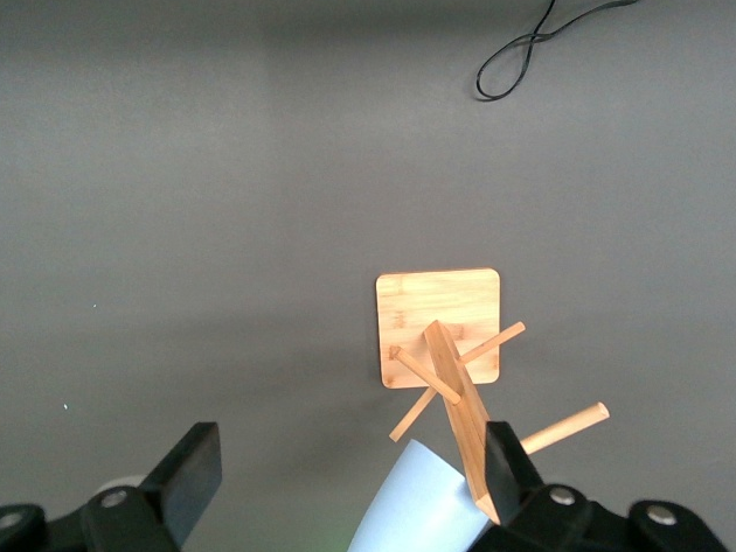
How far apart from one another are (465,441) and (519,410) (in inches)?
13.27

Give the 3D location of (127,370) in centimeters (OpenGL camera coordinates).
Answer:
(-33.4, -13.2, -62.8)

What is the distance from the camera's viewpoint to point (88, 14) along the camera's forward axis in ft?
1.747

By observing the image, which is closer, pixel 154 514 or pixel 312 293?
pixel 154 514

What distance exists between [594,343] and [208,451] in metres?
0.597

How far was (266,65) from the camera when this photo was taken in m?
0.543

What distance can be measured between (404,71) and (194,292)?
389 mm

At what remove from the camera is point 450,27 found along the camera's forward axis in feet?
1.746

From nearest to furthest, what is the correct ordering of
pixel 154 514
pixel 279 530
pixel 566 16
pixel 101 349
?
1. pixel 154 514
2. pixel 566 16
3. pixel 101 349
4. pixel 279 530

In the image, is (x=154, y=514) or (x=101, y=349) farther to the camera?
(x=101, y=349)

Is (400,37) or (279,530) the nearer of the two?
(400,37)

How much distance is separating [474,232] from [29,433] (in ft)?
2.260

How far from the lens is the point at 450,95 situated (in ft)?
1.799

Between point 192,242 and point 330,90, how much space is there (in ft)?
0.854

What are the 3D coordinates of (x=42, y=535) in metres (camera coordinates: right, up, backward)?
(-0.071, -0.057, -0.099)

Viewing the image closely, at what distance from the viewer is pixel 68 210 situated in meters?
0.581

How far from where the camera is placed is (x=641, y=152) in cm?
56.1

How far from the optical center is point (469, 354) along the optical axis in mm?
467

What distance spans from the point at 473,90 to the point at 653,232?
30.0 cm

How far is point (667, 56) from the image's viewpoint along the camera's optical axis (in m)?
0.536

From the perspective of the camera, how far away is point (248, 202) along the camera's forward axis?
578mm

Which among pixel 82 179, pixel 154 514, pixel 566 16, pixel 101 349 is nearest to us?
pixel 154 514

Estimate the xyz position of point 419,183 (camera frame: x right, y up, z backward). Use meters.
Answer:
(0.066, 0.117, -0.571)
